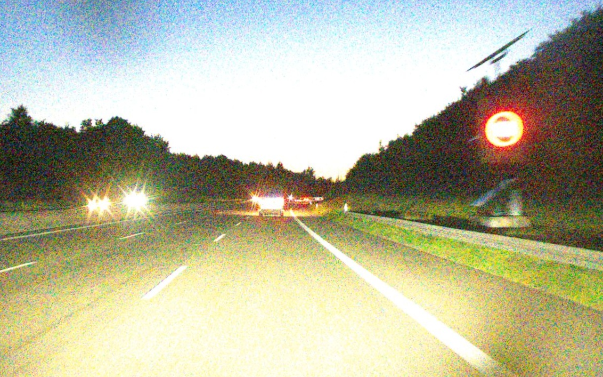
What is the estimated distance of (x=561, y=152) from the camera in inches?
1492

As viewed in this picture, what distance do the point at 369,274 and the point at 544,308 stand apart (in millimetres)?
5744

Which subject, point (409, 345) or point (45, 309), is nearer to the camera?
point (409, 345)

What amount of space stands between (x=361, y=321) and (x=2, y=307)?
4.91 meters

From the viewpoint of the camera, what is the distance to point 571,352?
887 centimetres

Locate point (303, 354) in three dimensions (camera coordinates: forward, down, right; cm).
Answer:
(853, 157, 2)

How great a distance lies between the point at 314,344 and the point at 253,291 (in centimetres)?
526

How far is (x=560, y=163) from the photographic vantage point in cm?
3270

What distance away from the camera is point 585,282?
48.8 ft

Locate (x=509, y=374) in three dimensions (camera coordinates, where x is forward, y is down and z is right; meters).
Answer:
(7.67, 1.57, 1.84)

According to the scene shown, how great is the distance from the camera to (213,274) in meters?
17.2

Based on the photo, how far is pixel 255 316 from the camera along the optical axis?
11414mm

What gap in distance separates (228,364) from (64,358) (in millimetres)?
1581

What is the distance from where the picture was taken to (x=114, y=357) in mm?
8291

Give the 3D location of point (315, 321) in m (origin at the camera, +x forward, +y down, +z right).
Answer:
(10.81, 1.59, 0.17)

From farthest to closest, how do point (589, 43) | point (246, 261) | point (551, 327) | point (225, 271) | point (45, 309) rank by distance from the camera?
point (589, 43) > point (246, 261) > point (225, 271) > point (45, 309) > point (551, 327)

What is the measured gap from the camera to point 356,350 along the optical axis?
8850 mm

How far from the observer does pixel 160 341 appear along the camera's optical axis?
30.1ft

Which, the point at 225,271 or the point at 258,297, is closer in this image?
the point at 258,297

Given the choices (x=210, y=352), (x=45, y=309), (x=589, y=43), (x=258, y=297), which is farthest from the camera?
(x=589, y=43)

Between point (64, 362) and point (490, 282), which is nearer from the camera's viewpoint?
point (64, 362)

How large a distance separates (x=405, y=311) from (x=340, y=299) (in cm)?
143

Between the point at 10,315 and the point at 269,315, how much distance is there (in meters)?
3.35
